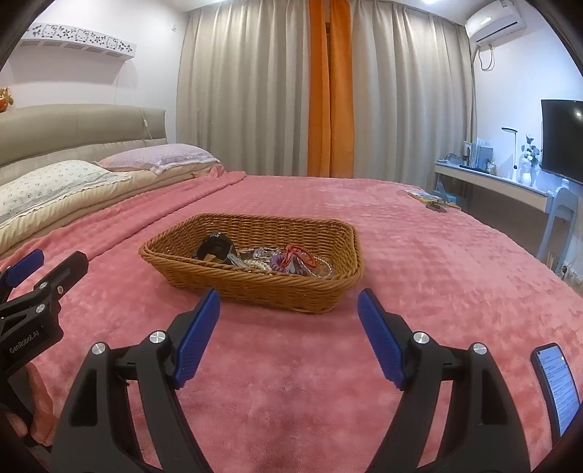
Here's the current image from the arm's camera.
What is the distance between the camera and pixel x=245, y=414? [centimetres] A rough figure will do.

13 cm

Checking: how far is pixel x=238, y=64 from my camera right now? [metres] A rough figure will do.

1.65 m

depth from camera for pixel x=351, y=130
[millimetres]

1823 mm

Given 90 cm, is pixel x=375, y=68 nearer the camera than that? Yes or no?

no

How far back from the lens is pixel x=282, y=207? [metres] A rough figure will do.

0.68 m

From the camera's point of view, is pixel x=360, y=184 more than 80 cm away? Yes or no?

yes

